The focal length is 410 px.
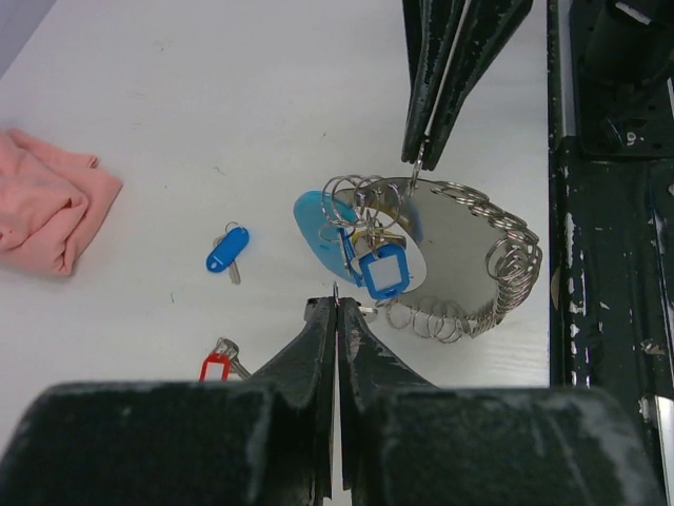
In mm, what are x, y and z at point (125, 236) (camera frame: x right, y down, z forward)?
(-212, -15, 398)

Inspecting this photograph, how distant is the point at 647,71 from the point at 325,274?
0.310 m

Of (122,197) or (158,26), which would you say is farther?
(158,26)

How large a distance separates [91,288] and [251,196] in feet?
0.562

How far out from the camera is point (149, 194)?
16.38 inches

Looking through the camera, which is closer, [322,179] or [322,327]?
[322,327]

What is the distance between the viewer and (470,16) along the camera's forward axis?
0.373 feet

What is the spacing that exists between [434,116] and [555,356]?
0.221m

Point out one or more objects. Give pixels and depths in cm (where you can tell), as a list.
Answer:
- blue-tagged key [229,251]: 36.1 cm
- keyring [512,258]

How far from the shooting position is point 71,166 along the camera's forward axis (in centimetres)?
43.2

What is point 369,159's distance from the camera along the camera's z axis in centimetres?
38.3

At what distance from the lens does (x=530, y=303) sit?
0.985 feet

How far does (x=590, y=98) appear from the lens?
1.161 feet

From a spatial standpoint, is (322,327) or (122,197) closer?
(322,327)

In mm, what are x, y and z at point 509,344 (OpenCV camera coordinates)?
(118, 65, 291)

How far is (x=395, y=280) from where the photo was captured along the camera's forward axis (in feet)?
0.654

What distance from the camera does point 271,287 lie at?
345 mm

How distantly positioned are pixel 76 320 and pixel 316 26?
1.329 feet
